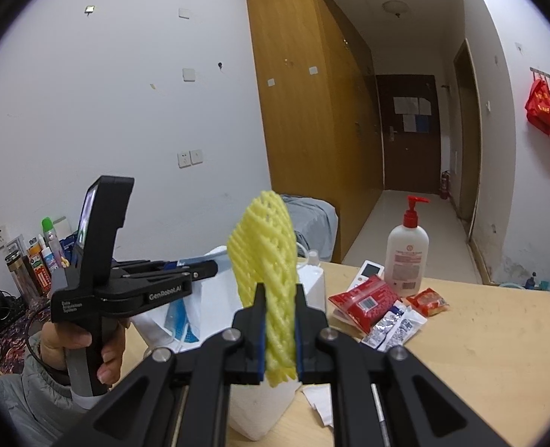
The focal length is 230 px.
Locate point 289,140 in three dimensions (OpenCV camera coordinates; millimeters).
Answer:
(114, -648, 1702)

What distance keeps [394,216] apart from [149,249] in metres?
2.673

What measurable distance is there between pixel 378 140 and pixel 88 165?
355.6cm

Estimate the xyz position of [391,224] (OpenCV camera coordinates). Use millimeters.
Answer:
(1350, 8, 2434)

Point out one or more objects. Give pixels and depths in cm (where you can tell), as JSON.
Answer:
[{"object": "yellow foam net sleeve", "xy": [265, 245]}, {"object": "silver sachet", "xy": [394, 328], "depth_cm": 30.1}, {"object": "lotion pump bottle", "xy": [405, 253], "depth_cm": 35.8}, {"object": "remote", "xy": [368, 272]}, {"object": "wooden table", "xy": [484, 351]}]

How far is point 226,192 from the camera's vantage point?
1.525 m

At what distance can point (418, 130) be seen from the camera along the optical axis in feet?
9.993

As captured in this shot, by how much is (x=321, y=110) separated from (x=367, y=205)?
1.470 m

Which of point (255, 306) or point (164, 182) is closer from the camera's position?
point (255, 306)

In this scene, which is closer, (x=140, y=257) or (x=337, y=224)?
(x=140, y=257)

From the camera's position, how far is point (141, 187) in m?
1.016

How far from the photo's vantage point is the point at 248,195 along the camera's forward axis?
1721mm

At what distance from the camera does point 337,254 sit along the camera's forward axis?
1.836m

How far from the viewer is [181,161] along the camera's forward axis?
1200mm

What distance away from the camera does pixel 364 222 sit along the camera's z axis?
251.1 centimetres

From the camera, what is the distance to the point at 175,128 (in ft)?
3.707

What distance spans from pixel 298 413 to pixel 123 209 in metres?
0.303

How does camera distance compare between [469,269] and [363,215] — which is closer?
[469,269]
